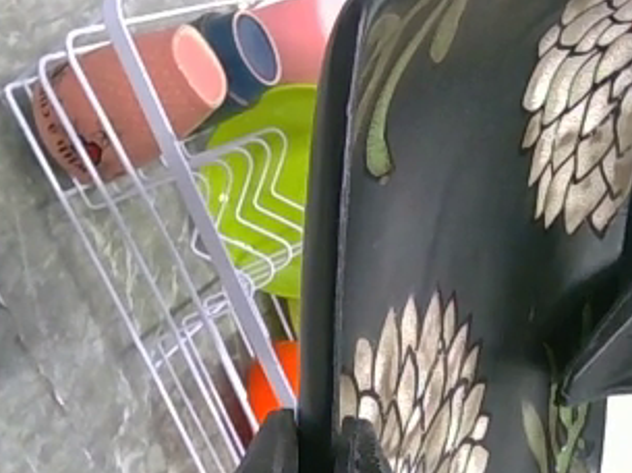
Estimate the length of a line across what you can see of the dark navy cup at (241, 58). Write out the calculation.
Real span ≈ 5.4 cm
Edge pixels: (230, 13), (253, 102)
Span in the image = sqrt((253 - 230)^2 + (102 - 13)^2) = 92 px
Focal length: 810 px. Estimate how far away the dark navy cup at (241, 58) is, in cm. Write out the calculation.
Distance from the camera = focal length * real span / span in the image = 810 * 5.4 / 92 = 47.5 cm
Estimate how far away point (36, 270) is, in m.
0.450
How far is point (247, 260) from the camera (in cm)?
58.6
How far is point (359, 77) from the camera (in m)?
0.134
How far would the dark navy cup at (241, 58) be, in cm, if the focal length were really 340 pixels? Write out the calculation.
Distance from the camera = focal length * real span / span in the image = 340 * 5.4 / 92 = 20.0 cm
